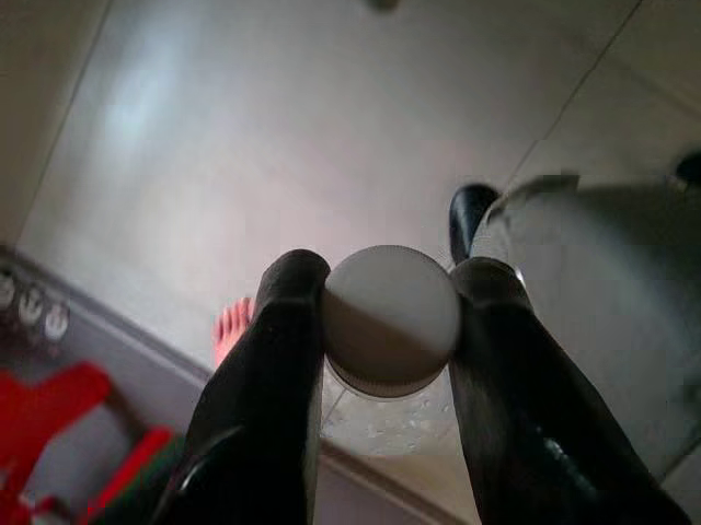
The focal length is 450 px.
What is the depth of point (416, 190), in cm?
59.6
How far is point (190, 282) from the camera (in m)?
0.685
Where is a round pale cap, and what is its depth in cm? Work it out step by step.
Location: (391, 317)
Opposite edges: (392, 245), (392, 397)
Apparent size = 397 - 245 = 152 px
True size ≈ 2.9 cm
Distance = focal length · true size / apparent size = 450 · 2.9 / 152 = 8.6 cm
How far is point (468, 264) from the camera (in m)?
0.097
